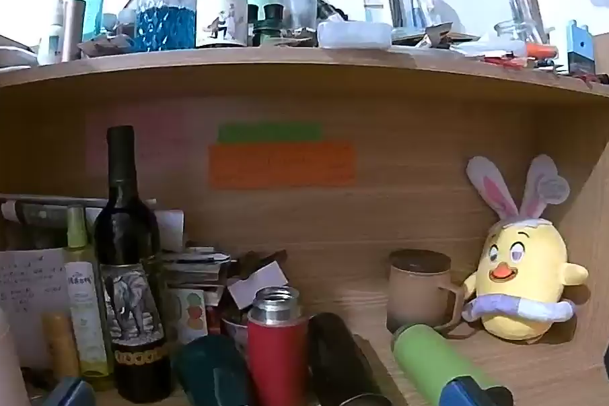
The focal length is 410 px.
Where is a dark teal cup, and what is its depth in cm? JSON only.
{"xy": [219, 384], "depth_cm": 37.6}
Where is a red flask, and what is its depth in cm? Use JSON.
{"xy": [277, 353], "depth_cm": 38.5}
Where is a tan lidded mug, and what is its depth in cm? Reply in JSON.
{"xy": [420, 286], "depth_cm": 52.7}
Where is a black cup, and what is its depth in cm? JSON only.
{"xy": [350, 387], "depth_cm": 36.0}
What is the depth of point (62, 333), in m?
0.42
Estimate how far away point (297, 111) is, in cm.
54.7
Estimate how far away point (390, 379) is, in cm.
46.8
